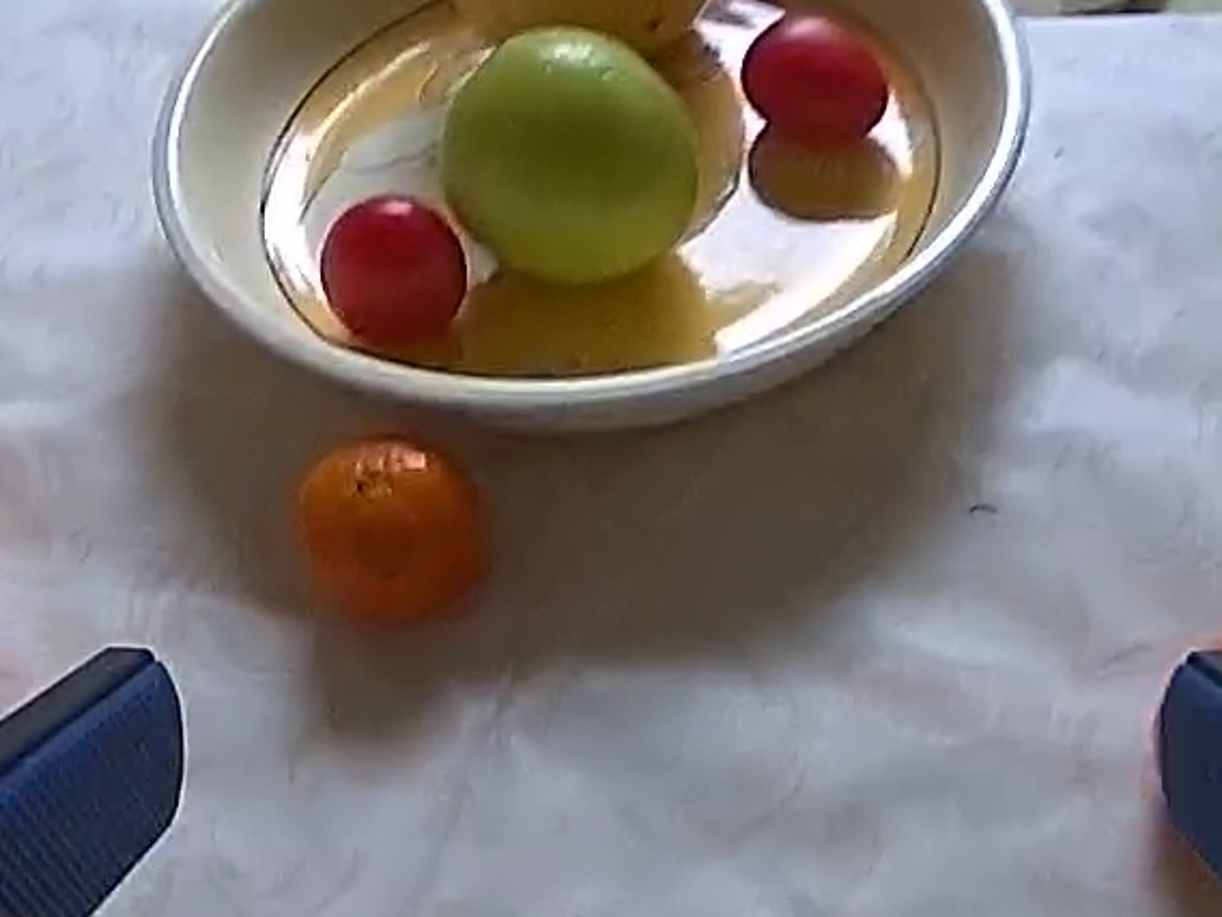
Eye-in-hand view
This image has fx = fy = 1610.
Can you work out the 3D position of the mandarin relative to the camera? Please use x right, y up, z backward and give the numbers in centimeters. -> (-4.8, -4.3, -28.6)
